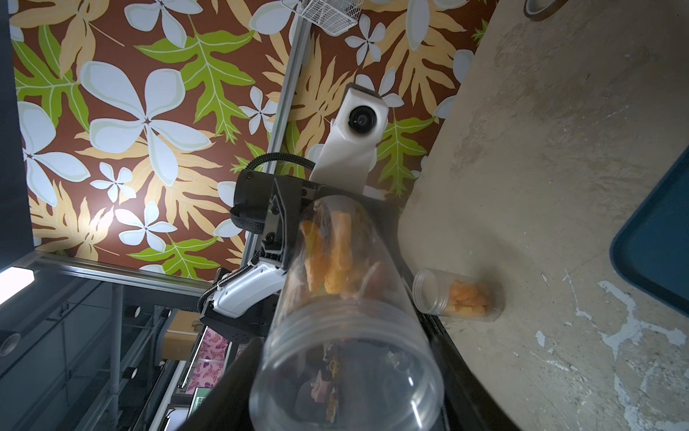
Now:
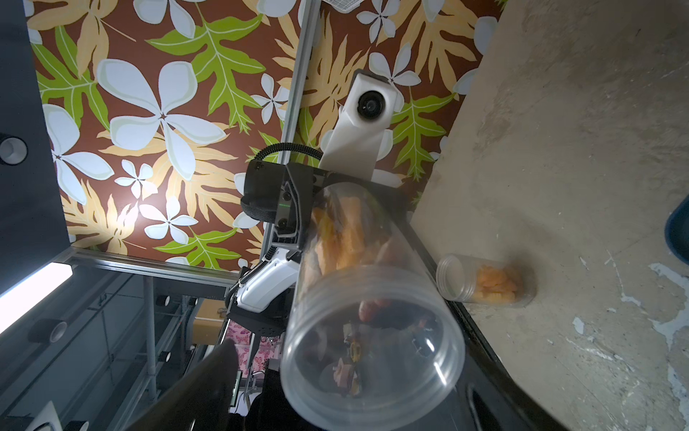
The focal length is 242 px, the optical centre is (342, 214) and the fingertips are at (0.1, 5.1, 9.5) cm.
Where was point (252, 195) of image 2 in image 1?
[242, 206]
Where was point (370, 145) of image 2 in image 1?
[361, 160]
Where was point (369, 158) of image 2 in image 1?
[360, 172]
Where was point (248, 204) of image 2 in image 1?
[237, 215]
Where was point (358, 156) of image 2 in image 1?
[350, 170]
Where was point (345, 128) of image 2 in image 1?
[336, 142]
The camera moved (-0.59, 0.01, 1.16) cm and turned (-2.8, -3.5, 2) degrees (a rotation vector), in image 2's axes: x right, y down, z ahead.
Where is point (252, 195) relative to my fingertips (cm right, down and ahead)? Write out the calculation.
Match in image 1: (242, 206)
Lens distortion: small
With the camera's turn undone = (242, 206) rotated by (2.8, 3.5, -2) degrees = (258, 198)
Parallax in x = 258 − 252 = 6 px, too small to triangulate
Estimated depth ≈ 27.0 cm
Right of the camera = (x − centre x) × depth / focal length = (252 − 342) × 27.0 / 242 = -10.0 cm
Down from the camera = (y − centre y) × depth / focal length = (195 − 214) × 27.0 / 242 = -2.1 cm
Offset = (right, down, depth) − fingertips = (-10.0, -2.1, 27.0) − (0.1, 5.1, 9.5) = (-10.1, -7.2, 17.5) cm
Is that point where the fingertips would close? no
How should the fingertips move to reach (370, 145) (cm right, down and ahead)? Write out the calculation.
Match in image 1: (361, 160)
Lens distortion: small
With the camera's turn undone = (361, 160) rotated by (2.8, 3.5, -2) degrees = (374, 146)
Parallax in x = 374 − 370 = 4 px, too small to triangulate
Estimated depth ≈ 20.4 cm
Right of the camera ≈ 2.3 cm
Down from the camera ≈ -5.4 cm
Offset = (right, down, depth) − fingertips = (2.3, -5.4, 20.4) − (0.1, 5.1, 9.5) = (2.2, -10.5, 10.9) cm
Is that point where the fingertips would close? no
